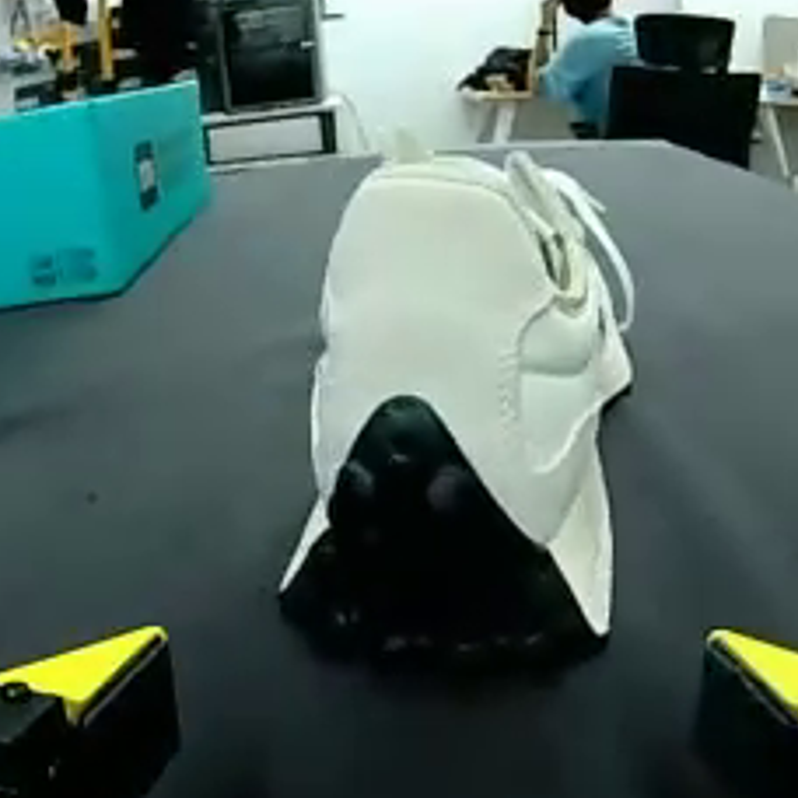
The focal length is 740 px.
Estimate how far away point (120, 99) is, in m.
0.500
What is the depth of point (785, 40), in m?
3.037
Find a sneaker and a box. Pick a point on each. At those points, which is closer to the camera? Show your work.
Sneaker: pixel (474, 362), depth ≈ 14.9 cm
Box: pixel (47, 204), depth ≈ 45.7 cm
Compare the depths: 14.9 < 45.7
Closer: sneaker
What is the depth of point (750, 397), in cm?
30.8
